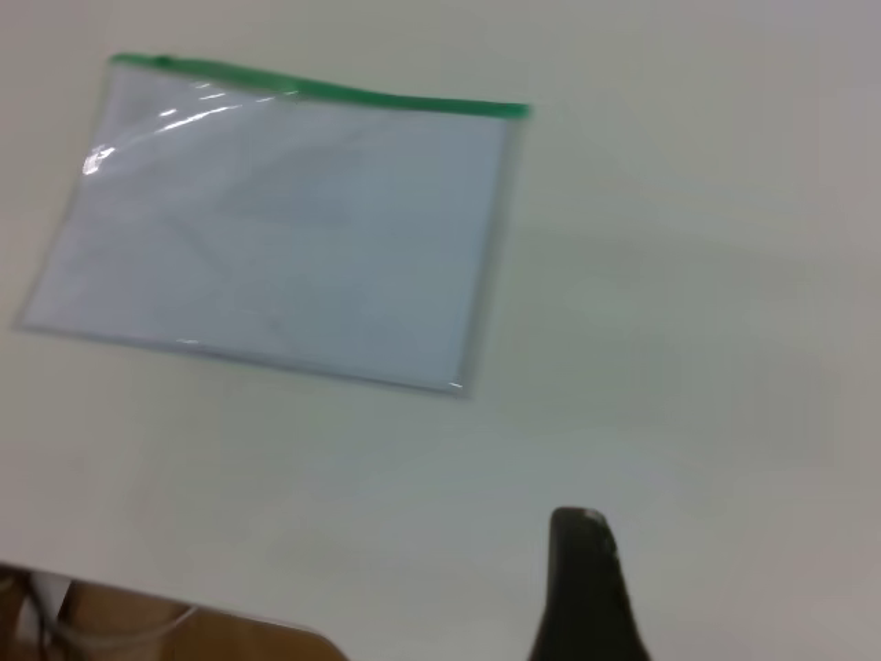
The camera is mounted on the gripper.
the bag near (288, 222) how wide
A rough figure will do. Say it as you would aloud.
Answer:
Twelve inches
